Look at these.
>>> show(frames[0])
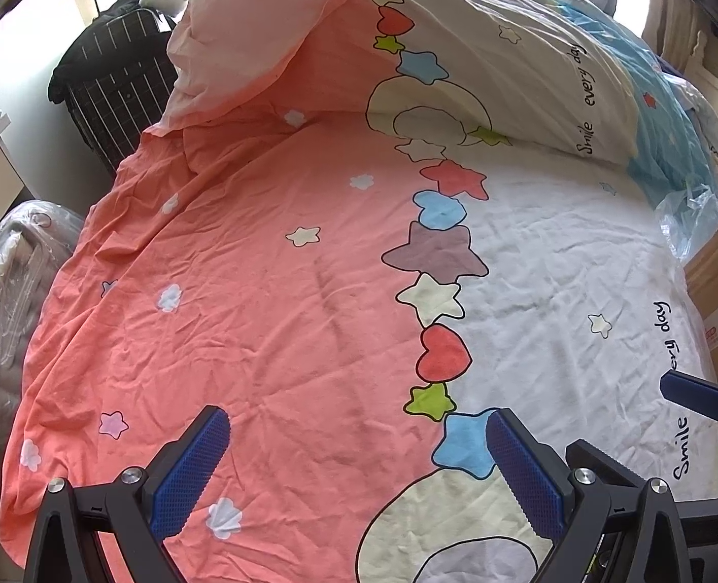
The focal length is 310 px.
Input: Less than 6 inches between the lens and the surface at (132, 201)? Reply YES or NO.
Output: NO
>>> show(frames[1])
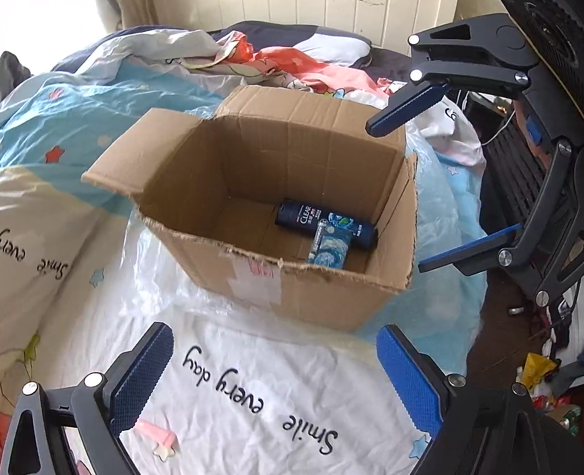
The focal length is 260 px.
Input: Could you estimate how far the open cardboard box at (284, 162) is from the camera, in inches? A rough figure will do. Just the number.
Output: 13
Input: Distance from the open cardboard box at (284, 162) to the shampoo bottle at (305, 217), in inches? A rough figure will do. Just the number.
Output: 3
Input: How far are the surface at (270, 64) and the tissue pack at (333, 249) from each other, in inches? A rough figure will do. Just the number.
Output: 21
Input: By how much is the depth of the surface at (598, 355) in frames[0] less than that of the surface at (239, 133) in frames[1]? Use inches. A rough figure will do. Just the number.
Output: 3
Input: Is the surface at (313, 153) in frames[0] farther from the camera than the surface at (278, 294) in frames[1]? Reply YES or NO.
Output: YES
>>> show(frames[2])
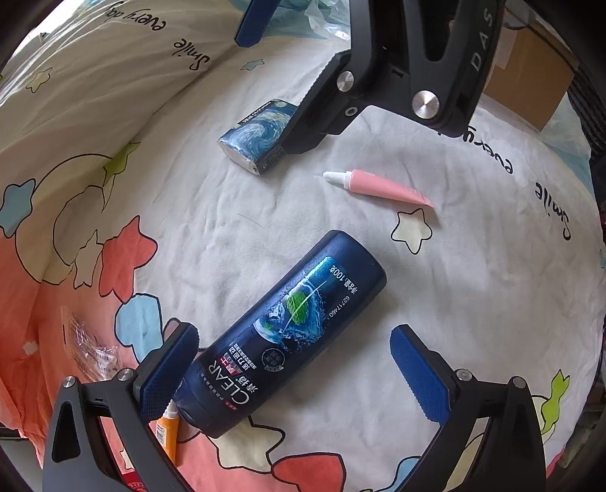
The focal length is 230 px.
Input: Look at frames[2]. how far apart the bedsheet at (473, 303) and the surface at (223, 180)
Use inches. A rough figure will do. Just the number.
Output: 8
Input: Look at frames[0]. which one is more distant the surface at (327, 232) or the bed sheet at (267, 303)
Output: surface at (327, 232)
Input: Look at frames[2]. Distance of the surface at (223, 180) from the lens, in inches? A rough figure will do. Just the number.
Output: 7
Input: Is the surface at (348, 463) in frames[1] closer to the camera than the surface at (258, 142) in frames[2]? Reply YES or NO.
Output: NO
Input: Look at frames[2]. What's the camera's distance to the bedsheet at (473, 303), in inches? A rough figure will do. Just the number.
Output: 4
